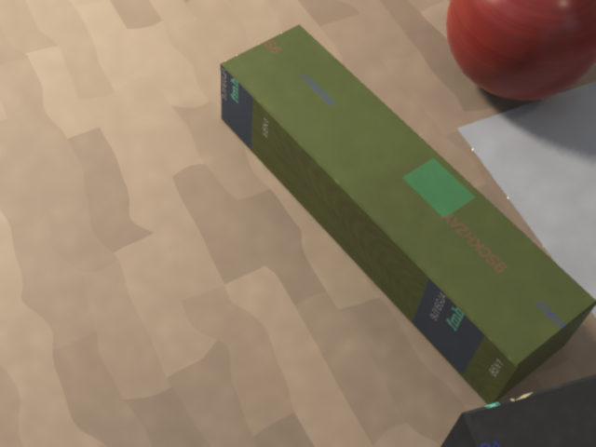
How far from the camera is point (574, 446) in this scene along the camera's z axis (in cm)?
14.7

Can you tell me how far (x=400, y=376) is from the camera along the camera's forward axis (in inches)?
12.66

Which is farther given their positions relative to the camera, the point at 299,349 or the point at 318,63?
the point at 318,63

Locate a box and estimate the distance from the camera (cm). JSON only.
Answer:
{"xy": [402, 213], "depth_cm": 31.9}

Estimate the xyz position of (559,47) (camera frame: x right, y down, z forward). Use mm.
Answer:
(114, -77, 358)

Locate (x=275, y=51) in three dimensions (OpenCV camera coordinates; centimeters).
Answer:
(-1.0, -7.6, 36.3)

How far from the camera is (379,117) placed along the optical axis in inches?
13.60

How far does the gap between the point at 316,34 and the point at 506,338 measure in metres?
0.203

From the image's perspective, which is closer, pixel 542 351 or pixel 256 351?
pixel 542 351

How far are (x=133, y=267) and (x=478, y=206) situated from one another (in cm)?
14.2

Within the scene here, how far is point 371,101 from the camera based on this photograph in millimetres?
351

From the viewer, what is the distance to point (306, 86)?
35.3cm

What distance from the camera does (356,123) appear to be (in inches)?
13.50

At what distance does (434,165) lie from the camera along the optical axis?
0.333m

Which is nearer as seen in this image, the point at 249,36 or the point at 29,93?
the point at 29,93

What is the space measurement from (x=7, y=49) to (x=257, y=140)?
0.458 feet

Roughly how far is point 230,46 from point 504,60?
0.137 metres

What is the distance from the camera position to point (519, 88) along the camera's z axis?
0.377 meters
